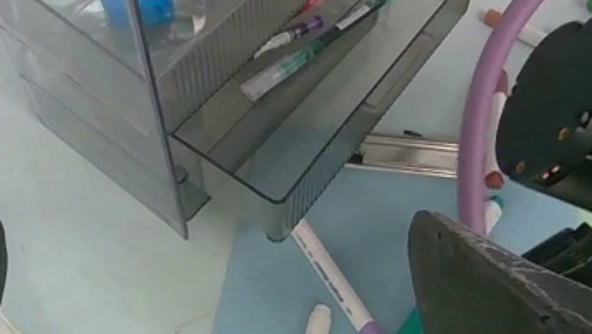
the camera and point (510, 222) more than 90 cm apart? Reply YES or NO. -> NO
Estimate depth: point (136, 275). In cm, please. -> About 46.7 cm.
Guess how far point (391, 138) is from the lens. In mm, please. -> Maybe 518 mm.
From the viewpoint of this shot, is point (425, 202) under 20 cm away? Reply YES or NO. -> NO
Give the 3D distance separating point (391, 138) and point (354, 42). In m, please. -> My estimate is 0.089 m.
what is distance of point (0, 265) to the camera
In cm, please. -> The depth is 14.2 cm.
